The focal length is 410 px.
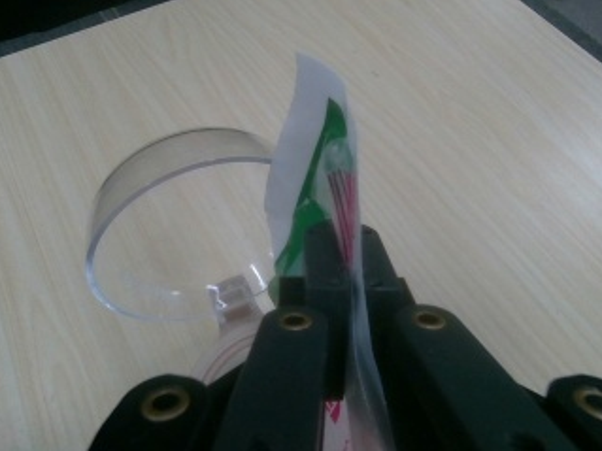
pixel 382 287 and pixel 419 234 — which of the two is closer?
pixel 382 287

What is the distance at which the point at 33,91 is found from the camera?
349 mm

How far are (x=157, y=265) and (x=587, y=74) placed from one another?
0.420 meters

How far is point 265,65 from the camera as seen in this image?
372mm

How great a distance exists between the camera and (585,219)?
1.039 ft

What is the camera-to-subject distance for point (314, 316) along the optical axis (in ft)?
0.237

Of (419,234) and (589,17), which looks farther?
(589,17)

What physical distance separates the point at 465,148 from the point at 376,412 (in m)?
0.311

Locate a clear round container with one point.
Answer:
(170, 225)

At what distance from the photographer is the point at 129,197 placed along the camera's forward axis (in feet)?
0.362

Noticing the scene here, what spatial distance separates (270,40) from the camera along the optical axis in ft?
1.266

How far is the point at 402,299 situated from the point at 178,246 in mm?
238

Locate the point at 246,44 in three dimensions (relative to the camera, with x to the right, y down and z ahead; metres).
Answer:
(-0.051, -0.170, 0.382)

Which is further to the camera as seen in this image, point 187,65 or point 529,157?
point 187,65

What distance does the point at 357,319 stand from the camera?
78 mm

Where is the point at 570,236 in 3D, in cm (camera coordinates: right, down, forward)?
(20.4, 0.9, 31.0)

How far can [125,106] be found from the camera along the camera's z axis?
34.5 cm

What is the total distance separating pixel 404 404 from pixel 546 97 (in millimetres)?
396
